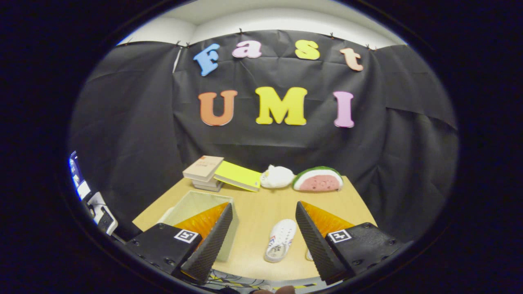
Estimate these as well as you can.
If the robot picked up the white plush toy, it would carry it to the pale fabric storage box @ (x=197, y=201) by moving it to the left in the frame.
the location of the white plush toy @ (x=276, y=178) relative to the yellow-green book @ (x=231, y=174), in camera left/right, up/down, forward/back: 25cm right, 2cm down and 2cm back
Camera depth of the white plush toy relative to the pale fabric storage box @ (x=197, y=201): farther.
